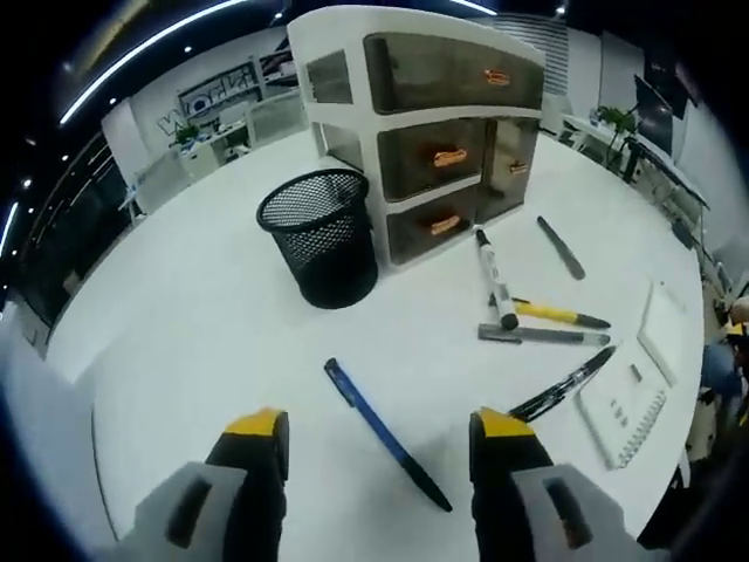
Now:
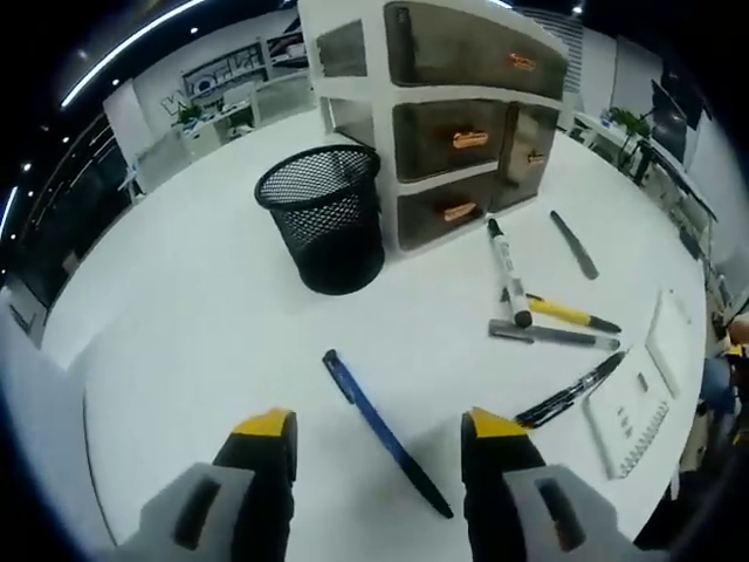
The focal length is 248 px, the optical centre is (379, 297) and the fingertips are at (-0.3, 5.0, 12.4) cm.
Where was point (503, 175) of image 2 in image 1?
[487, 186]
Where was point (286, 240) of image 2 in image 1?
[287, 260]
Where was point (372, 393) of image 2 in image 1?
[371, 397]
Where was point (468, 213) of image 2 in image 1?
[454, 226]
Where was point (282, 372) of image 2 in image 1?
[285, 382]
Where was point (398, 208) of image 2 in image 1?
[388, 226]
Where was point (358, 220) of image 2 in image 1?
[351, 239]
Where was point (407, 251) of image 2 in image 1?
[399, 265]
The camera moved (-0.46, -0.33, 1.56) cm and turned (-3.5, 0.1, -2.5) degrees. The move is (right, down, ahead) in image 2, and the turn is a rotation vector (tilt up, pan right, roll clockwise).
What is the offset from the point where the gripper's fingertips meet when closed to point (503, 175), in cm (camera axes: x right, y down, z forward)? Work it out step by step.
In image 1: (487, 186)
Lens distortion: too large to triangulate
Estimated depth ≈ 19.9 cm
Right of the camera ≈ 12.2 cm
Down from the camera ≈ -12.0 cm
From the fingertips = (right, down, depth) - fingertips = (12.2, -12.0, 19.9) - (-0.3, 5.0, 12.4) = (12.5, -17.0, 7.5) cm
Between the fingers? no
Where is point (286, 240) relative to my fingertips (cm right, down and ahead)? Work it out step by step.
In image 1: (287, 260)
Lens distortion: small
Corrected for the turn = (287, 260) rotated by (3.5, -0.1, 2.5) degrees = (287, 240)
Shift in x = 287 - 286 = 1 px, too small to triangulate
Estimated depth ≈ 16.7 cm
Right of the camera ≈ -6.8 cm
Down from the camera ≈ -4.1 cm
From the fingertips = (right, down, depth) - fingertips = (-6.8, -4.1, 16.7) - (-0.3, 5.0, 12.4) = (-6.5, -9.1, 4.3) cm
Between the fingers? no
